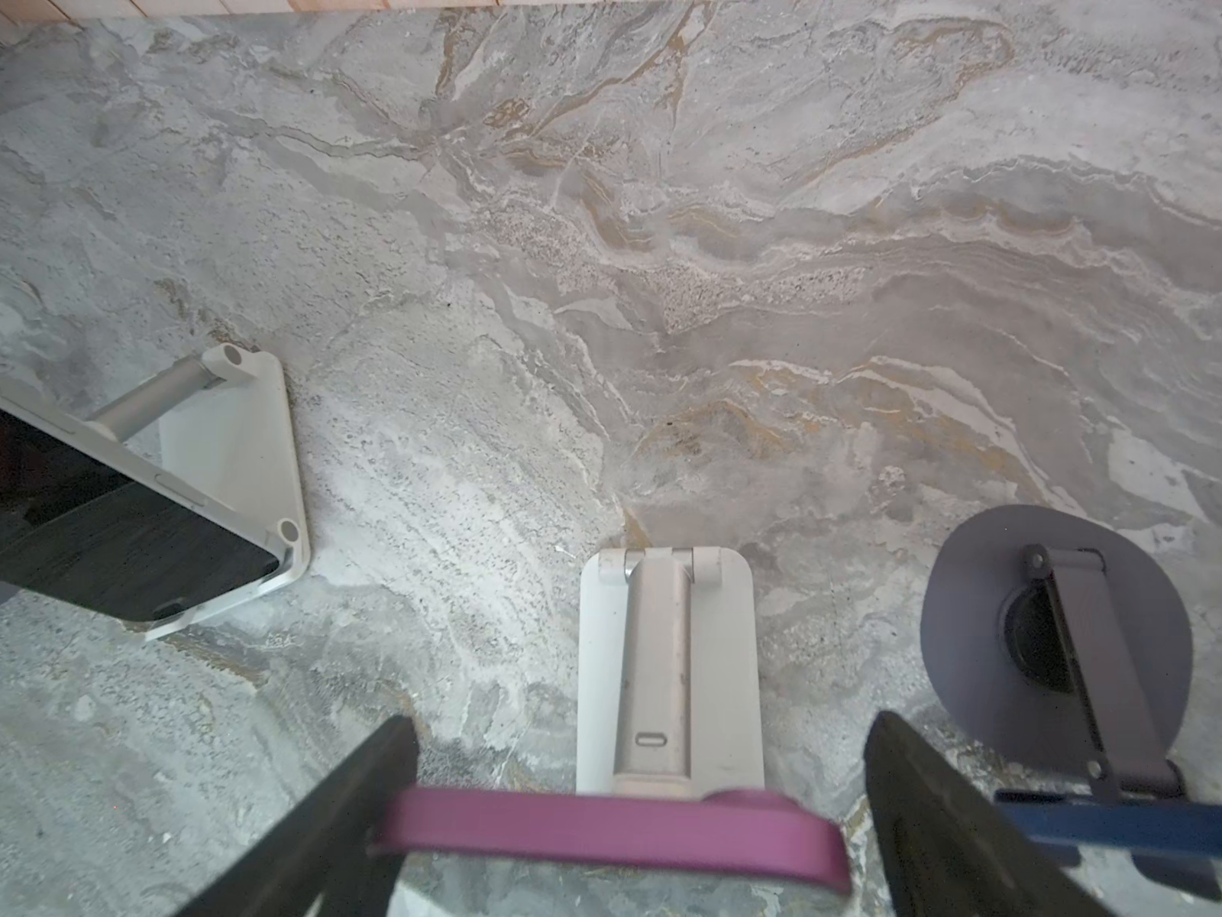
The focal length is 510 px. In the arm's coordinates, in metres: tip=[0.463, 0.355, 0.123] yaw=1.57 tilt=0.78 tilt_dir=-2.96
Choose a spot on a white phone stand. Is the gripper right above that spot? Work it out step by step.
White phone stand: at (669, 635)
Spot straight below the gripper: (633, 742)
Offset right in the picture ≈ -0.001 m
Offset up in the picture ≈ 0.015 m
Picture right, in the arm's axes = (cos(yaw), sin(yaw)) = (cos(1.57), sin(1.57)) = (0.001, 1.000)
Picture up, in the arm's axes = (-sin(yaw), cos(yaw)) = (-1.000, 0.001)
Move = offset right * picture right + offset up * picture up = -0.001 * (0.001, 1.000) + 0.015 * (-1.000, 0.001) = (-0.015, -0.001) m
New position = tip + move = (0.463, 0.355) + (-0.015, -0.001) = (0.448, 0.354) m
Length of the move = sqrt((-0.015)^2 + (-0.001)^2) = 0.015 m
Lined up (within 0.02 m)? 0.015 < 0.02, so yes
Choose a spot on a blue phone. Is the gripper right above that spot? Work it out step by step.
Blue phone: at (1196, 834)
Spot straight below the gripper: (633, 742)
Offset right in the picture ≈ 0.096 m
Offset up in the picture ≈ -0.014 m
Picture right, in the arm's axes = (cos(yaw), sin(yaw)) = (cos(1.57), sin(1.57)) = (0.001, 1.000)
Picture up, in the arm's axes = (-sin(yaw), cos(yaw)) = (-1.000, 0.001)
Move = offset right * picture right + offset up * picture up = 0.096 * (0.001, 1.000) + (-0.014) * (-1.000, 0.001) = (0.014, 0.096) m
New position = tip + move = (0.463, 0.355) + (0.014, 0.096) = (0.477, 0.451) m
Length of the move = sqrt(0.014^2 + 0.096^2) = 0.097 m
Lined up (within 0.02 m)? 0.097 >= 0.02, so no
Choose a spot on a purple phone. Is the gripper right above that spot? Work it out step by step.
Purple phone: at (617, 831)
Spot straight below the gripper: (633, 742)
Offset right in the picture ≈ 0.002 m
Offset up in the picture ≈ -0.006 m
Picture right, in the arm's axes = (cos(yaw), sin(yaw)) = (cos(1.57), sin(1.57)) = (0.001, 1.000)
Picture up, in the arm's axes = (-sin(yaw), cos(yaw)) = (-1.000, 0.001)
Move = offset right * picture right + offset up * picture up = 0.002 * (0.001, 1.000) + (-0.006) * (-1.000, 0.001) = (0.006, 0.002) m
New position = tip + move = (0.463, 0.355) + (0.006, 0.002) = (0.469, 0.357) m
Length of the move = sqrt(0.006^2 + 0.002^2) = 0.006 m
Lined up (within 0.02 m)? 0.006 < 0.02, so yes
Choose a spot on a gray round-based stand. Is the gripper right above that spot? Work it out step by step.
Gray round-based stand: at (967, 627)
Spot straight below the gripper: (633, 742)
Offset right in the picture ≈ 0.102 m
Offset up in the picture ≈ 0.015 m
Picture right, in the arm's axes = (cos(yaw), sin(yaw)) = (cos(1.57), sin(1.57)) = (0.001, 1.000)
Picture up, in the arm's axes = (-sin(yaw), cos(yaw)) = (-1.000, 0.001)
Move = offset right * picture right + offset up * picture up = 0.102 * (0.001, 1.000) + 0.015 * (-1.000, 0.001) = (-0.015, 0.102) m
New position = tip + move = (0.463, 0.355) + (-0.015, 0.102) = (0.448, 0.457) m
Length of the move = sqrt((-0.015)^2 + 0.102^2) = 0.103 m
Lined up (within 0.02 m)? 0.103 >= 0.02, so no
